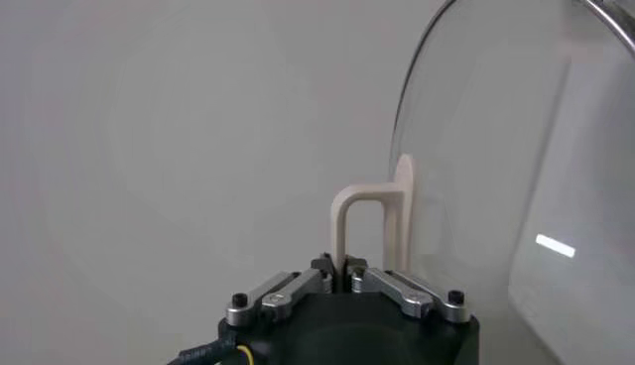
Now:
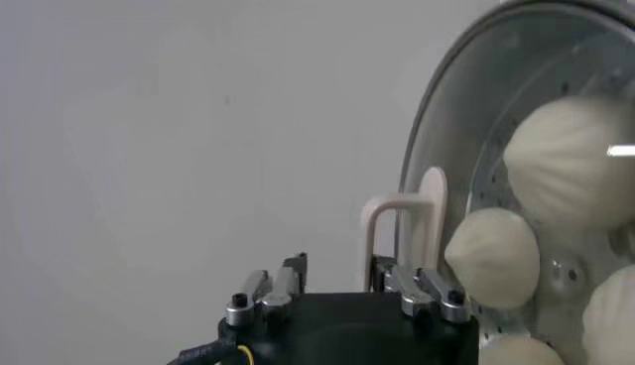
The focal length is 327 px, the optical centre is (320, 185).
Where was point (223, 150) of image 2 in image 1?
out of view
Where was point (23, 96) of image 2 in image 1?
out of view
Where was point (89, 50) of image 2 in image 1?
out of view
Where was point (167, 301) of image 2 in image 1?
[215, 54]
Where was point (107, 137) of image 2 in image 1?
out of view
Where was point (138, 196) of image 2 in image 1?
out of view
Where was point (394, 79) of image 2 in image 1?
out of view
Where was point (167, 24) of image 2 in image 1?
out of view
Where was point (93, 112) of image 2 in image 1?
out of view
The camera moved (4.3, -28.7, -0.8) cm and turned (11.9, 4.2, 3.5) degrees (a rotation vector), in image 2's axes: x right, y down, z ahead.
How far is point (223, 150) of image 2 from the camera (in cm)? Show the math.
In image 1: out of view, so can't triangulate
Depth ≈ 53.6 cm
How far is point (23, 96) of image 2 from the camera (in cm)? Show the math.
In image 1: out of view, so can't triangulate
Depth ≈ 53.8 cm
